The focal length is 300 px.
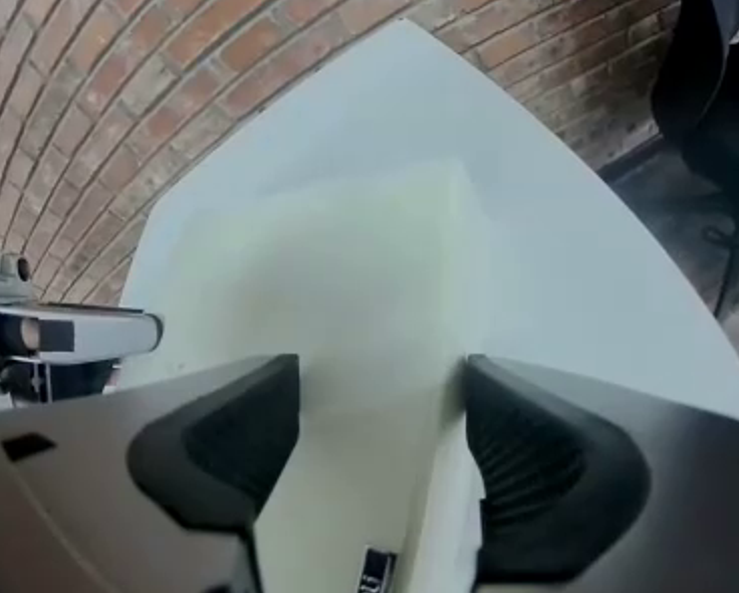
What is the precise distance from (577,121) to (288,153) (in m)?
0.69

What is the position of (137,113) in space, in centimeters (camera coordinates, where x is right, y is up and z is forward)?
(-40.2, 28.1, 37.4)

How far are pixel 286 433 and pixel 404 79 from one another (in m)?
0.32

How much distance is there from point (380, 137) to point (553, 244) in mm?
182

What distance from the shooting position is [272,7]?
0.28 m

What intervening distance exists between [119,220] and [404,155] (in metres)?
0.69

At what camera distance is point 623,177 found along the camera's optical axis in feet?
2.67

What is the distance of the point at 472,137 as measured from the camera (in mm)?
195

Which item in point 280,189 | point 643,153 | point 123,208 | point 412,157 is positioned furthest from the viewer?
point 643,153

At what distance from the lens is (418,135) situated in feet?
0.74

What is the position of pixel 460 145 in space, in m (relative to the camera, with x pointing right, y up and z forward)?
(0.069, 0.110, 0.200)

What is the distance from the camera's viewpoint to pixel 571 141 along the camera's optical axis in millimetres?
612

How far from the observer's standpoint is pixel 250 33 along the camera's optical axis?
310 mm

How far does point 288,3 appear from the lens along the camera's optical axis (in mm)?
283

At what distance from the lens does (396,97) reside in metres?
0.26

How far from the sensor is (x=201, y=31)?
0.953 feet

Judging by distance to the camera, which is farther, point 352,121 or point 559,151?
point 352,121

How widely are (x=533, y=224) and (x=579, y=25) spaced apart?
0.58 metres

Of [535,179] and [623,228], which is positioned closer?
[623,228]

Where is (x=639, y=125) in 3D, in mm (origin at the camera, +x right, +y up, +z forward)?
(801, 442, 601)

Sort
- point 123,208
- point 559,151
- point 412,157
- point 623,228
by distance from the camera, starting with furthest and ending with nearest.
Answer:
point 123,208 → point 412,157 → point 559,151 → point 623,228

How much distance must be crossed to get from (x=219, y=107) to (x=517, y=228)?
0.49m

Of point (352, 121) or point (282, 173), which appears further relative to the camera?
point (282, 173)
